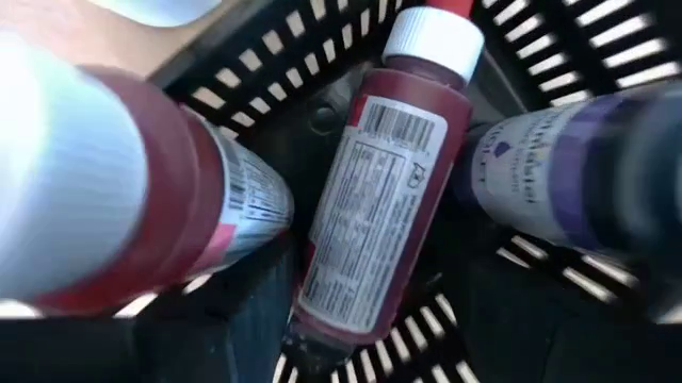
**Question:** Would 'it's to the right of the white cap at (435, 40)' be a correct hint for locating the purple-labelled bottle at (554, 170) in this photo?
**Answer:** Yes

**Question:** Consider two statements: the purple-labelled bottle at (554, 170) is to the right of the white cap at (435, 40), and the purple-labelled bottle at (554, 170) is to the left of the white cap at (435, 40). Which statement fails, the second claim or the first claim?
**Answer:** The second claim

